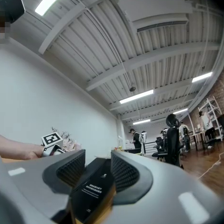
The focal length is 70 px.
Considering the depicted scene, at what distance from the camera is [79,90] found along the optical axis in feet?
6.823

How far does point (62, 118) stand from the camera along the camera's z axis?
1345mm

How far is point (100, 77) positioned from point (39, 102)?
1755 mm

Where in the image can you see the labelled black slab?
(91,191)

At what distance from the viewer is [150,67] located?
6.792ft

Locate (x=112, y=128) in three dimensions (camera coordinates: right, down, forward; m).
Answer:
(0.035, 0.840, 3.591)

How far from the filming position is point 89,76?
84.95 inches

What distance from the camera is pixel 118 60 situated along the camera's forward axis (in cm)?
182.6

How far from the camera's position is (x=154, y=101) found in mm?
3858

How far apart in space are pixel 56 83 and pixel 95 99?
1.473m

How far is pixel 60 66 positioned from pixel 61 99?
941 millimetres

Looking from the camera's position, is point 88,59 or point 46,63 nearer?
point 46,63

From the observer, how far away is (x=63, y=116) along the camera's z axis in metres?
1.369

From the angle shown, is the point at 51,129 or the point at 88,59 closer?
the point at 51,129

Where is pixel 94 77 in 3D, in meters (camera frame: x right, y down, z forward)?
(-0.558, -1.137, 2.230)

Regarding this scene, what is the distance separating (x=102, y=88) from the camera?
271.4 cm

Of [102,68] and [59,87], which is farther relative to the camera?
[102,68]

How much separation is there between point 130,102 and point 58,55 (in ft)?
10.471
